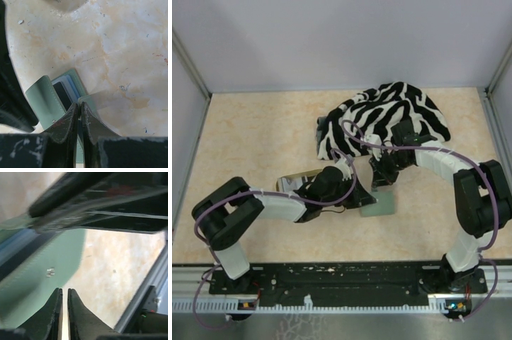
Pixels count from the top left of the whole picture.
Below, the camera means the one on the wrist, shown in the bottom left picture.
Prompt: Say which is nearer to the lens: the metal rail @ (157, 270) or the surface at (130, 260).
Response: surface at (130, 260)

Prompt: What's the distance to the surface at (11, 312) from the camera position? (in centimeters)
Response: 14.6

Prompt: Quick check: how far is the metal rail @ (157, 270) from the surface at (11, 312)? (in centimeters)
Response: 43.9

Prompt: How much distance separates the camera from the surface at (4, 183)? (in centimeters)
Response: 16.7

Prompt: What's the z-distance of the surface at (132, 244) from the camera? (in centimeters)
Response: 39.1

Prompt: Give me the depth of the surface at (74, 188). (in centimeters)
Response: 10.3

